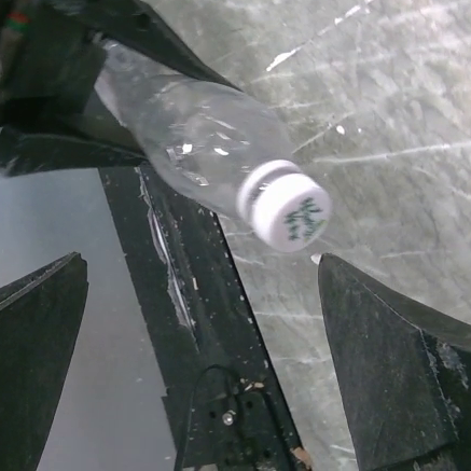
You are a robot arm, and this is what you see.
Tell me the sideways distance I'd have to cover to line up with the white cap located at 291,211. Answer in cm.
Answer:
right by 3.2cm
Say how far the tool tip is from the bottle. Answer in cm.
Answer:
5.6cm
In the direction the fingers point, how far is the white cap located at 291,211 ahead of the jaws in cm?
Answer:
1.7cm
